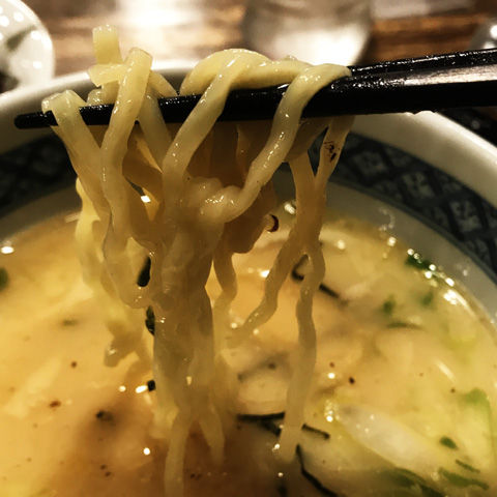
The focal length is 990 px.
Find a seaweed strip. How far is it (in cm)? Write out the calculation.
Location: (321, 285)
Endpoints: (293, 267), (339, 299)
Size in the image = sqrt((339 - 293)^2 + (299 - 267)^2) = 56 px
True size ≈ 1.7 cm
Depth = focal length * true size / size in the image = 990 * 1.7 / 56 = 30.1 cm
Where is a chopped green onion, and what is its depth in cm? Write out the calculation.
Location: (462, 479)
Endpoints: (438, 471), (488, 488)
Size in the image = sqrt((488 - 438)^2 + (488 - 471)^2) = 53 px
True size ≈ 1.4 cm
Depth = focal length * true size / size in the image = 990 * 1.4 / 53 = 26.2 cm
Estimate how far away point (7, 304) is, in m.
0.29
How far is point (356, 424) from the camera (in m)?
0.27
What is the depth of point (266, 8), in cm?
40.0
